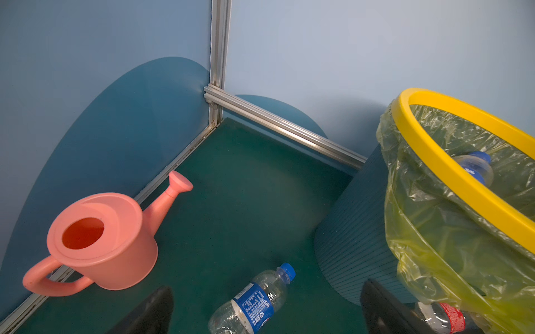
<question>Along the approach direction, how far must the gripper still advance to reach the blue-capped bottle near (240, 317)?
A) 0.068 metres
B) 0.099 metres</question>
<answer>B</answer>
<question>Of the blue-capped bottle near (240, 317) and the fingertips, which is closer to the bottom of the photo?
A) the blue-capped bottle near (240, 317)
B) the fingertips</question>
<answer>A</answer>
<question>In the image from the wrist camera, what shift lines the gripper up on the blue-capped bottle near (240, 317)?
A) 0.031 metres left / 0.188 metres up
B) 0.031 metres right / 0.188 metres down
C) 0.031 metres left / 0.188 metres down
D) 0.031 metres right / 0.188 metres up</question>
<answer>C</answer>
